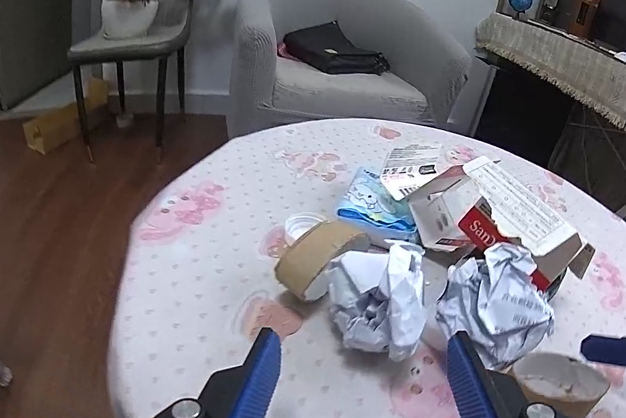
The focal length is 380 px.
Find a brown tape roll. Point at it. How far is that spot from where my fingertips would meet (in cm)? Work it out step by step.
Where the fingertips would meet: at (362, 339), depth ≈ 13.1 cm
Brown tape roll: at (305, 258), depth ≈ 18.3 cm
Forward = object depth − fingertip depth = 18.3 − 13.1 = 5.2 cm
Right of the fingertips ≈ -2.8 cm
Down from the fingertips ≈ -2.6 cm
Distance = √(forward² + right² + down²) = √(5.2² + (-2.8)² + (-2.6)²) = 6.5 cm
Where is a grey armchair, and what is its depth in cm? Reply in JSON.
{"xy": [274, 91], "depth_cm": 95.3}
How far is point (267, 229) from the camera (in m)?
0.241
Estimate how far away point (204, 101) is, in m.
1.519
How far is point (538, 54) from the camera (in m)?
1.173
